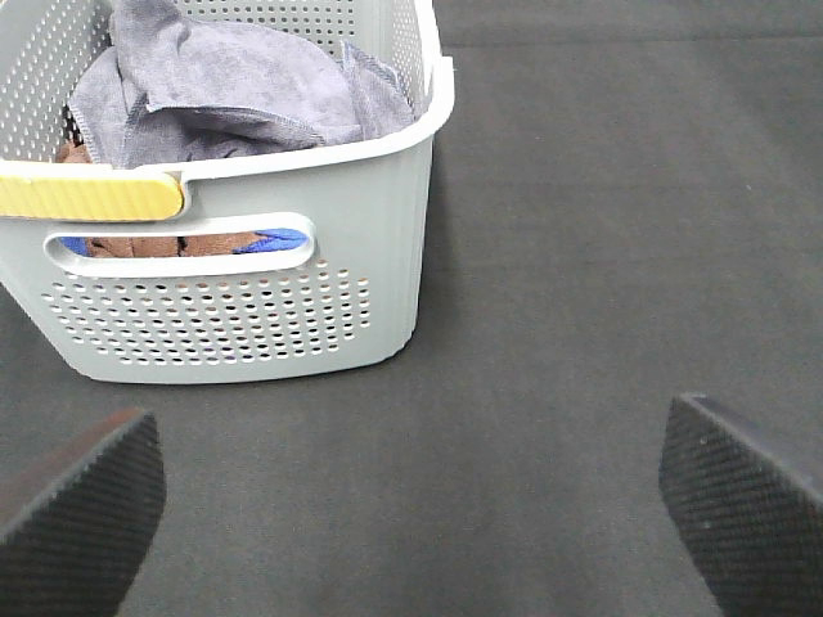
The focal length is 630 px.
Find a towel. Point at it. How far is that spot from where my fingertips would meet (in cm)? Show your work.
Where the fingertips would meet: pixel (408, 447), depth ~ 12.1 cm
Towel: pixel (220, 84), depth ~ 51.2 cm
Forward = object depth - fingertip depth = 51.2 - 12.1 = 39.1 cm
Right of the fingertips ~ -15.1 cm
Down from the fingertips ~ -18.9 cm
Distance = sqrt(forward**2 + right**2 + down**2) = sqrt(39.1**2 + (-15.1)**2 + (-18.9)**2) = 46.0 cm
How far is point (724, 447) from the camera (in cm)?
10.1
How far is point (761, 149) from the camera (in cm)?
57.7
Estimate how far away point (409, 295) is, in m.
0.382
